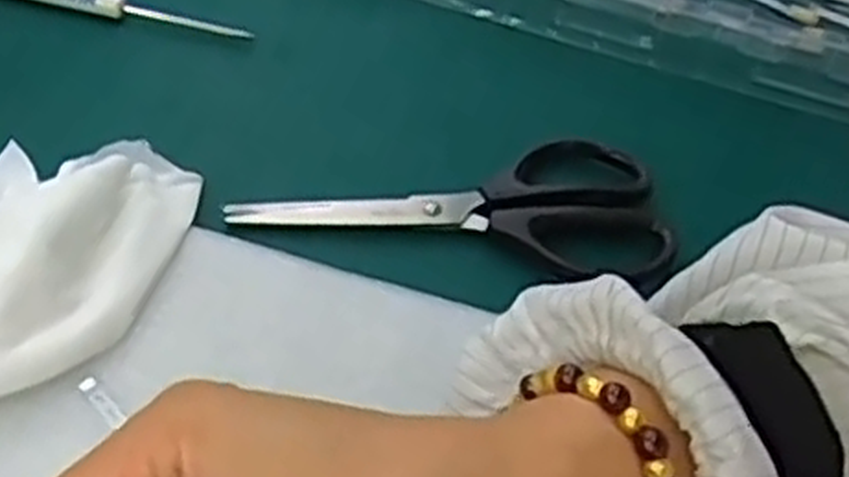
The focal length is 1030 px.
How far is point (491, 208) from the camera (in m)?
0.395
